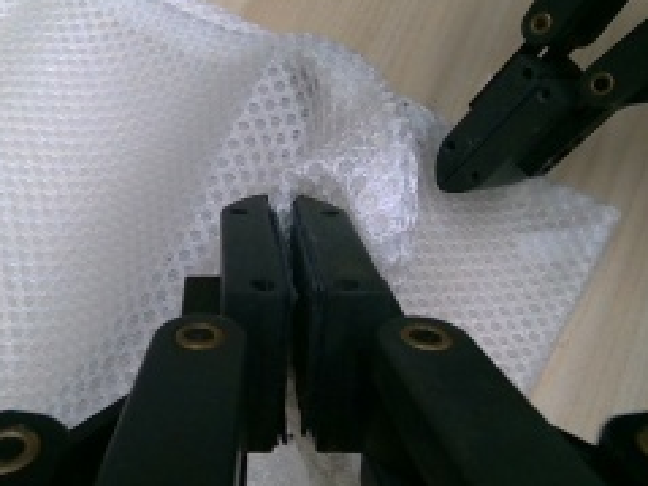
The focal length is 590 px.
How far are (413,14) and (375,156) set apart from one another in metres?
0.112

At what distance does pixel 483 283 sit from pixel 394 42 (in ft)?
0.285

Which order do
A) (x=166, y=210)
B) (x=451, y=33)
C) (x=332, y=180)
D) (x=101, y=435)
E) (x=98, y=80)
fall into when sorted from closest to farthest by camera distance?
1. (x=101, y=435)
2. (x=332, y=180)
3. (x=166, y=210)
4. (x=98, y=80)
5. (x=451, y=33)

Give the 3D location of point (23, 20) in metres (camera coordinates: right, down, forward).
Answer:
(-0.100, -0.074, 0.183)

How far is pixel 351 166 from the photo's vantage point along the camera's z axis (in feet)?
0.379

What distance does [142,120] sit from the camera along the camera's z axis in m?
0.176

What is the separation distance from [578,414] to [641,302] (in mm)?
39

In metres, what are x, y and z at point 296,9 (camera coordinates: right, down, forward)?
(-0.010, -0.080, 0.203)

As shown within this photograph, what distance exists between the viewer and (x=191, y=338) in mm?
75

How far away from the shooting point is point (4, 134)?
166mm

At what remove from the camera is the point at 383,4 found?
209mm

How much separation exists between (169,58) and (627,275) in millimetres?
153

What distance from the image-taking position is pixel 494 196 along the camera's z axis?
0.184 meters

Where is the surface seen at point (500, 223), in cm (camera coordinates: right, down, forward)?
(5.0, -0.6, 18.1)

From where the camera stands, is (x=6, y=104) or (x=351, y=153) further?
(x=6, y=104)

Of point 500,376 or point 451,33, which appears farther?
point 451,33

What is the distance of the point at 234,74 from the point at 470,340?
0.437ft

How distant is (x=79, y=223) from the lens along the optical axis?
0.528 feet

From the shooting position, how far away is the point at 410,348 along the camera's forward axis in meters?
0.074

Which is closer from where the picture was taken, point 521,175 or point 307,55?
point 307,55

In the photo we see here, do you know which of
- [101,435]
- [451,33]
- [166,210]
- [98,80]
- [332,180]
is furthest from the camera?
[451,33]

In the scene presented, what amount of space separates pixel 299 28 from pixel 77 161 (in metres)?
0.087

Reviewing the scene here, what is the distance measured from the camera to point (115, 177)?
0.168 m
